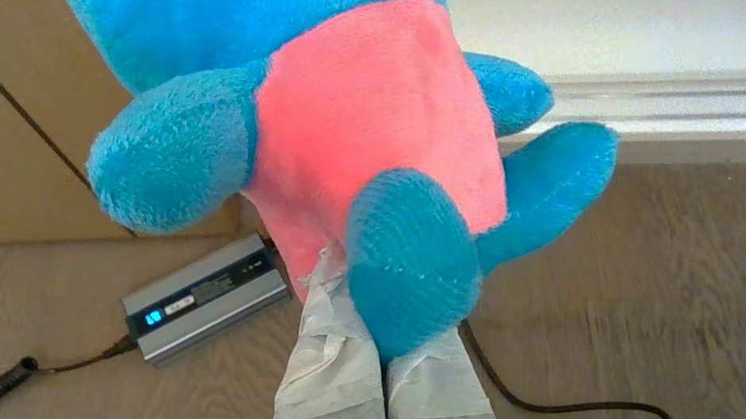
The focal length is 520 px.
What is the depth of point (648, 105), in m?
0.740
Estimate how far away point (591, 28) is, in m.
0.789
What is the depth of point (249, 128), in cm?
13.1
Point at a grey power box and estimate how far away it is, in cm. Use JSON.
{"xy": [231, 283], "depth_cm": 70.5}
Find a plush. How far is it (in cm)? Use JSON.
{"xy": [315, 105], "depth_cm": 12.7}
